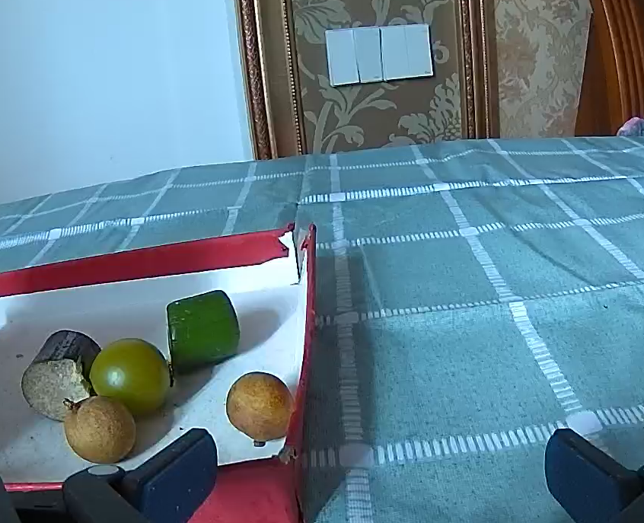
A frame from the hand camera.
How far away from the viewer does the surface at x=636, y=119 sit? Around 881 millimeters.
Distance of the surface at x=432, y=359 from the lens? I'd say 254 millimeters.
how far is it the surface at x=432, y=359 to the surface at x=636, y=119 Roughly 858 millimeters in a straight line.
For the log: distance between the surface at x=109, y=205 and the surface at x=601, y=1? Estimated: 879 millimeters.
